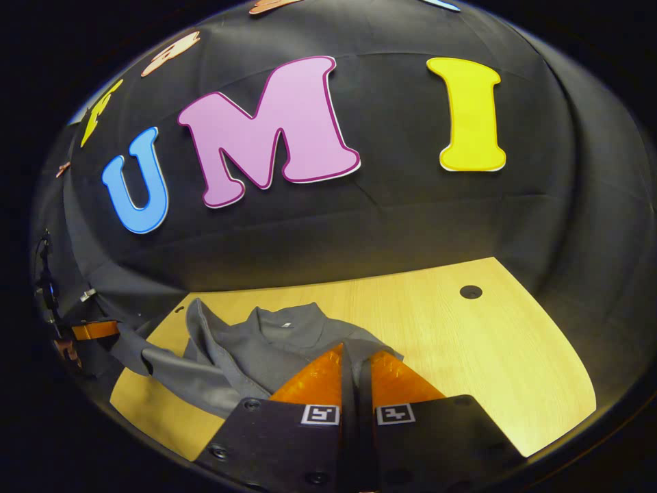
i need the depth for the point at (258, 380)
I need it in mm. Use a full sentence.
The point at (258, 380) is at a depth of 170 mm.
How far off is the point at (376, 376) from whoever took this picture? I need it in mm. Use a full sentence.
The depth of the point at (376, 376) is 97 mm.
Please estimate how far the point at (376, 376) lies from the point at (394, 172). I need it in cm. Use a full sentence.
In the real scene, the point at (376, 376) and the point at (394, 172) are separated by 38.5 cm, point to point.
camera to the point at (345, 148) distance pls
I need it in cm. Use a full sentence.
Looking through the camera, the point at (345, 148) is about 35.9 cm away.
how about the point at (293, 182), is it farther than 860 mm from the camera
no
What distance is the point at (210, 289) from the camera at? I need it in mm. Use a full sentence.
The estimated depth of the point at (210, 289) from the camera is 677 mm.
